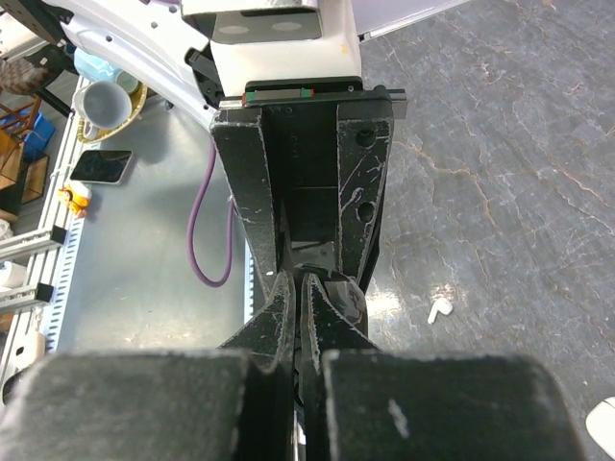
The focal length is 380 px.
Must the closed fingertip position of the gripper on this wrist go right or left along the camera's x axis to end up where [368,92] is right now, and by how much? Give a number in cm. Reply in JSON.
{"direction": "right", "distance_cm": 2.6}

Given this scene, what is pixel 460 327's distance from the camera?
388mm

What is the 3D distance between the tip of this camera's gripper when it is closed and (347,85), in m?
0.083

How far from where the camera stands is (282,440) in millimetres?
63

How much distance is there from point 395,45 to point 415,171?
22.6cm

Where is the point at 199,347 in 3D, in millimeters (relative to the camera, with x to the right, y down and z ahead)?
(-139, 152, 491)

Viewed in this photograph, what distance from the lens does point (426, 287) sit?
416mm

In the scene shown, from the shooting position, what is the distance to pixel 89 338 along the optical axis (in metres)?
0.567

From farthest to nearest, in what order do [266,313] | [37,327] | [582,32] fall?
1. [37,327]
2. [582,32]
3. [266,313]

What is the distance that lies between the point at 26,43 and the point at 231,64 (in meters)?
1.226

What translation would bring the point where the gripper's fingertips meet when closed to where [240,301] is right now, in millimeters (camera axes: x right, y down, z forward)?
(-84, 71, 346)

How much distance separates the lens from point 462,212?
1.418ft

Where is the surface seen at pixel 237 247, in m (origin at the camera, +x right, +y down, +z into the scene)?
(-0.095, 0.022, 0.529)

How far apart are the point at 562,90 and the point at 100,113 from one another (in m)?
0.725

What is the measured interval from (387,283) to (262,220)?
298 millimetres

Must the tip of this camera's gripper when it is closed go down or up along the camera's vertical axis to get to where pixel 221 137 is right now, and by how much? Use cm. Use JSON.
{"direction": "up", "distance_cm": 5.8}

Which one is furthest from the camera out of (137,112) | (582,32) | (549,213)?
(137,112)

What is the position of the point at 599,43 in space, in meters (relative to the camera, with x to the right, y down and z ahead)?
(0.353, -0.226, 0.448)

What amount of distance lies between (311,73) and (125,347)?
51.8 cm

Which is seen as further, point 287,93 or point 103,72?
point 103,72

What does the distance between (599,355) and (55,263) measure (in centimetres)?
78.5

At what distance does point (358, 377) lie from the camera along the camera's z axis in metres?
0.033

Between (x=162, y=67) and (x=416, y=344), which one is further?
(x=416, y=344)

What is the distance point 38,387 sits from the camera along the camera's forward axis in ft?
0.106

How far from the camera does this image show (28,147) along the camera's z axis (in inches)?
89.68

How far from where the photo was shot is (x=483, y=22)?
1.716ft

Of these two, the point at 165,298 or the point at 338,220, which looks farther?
the point at 165,298
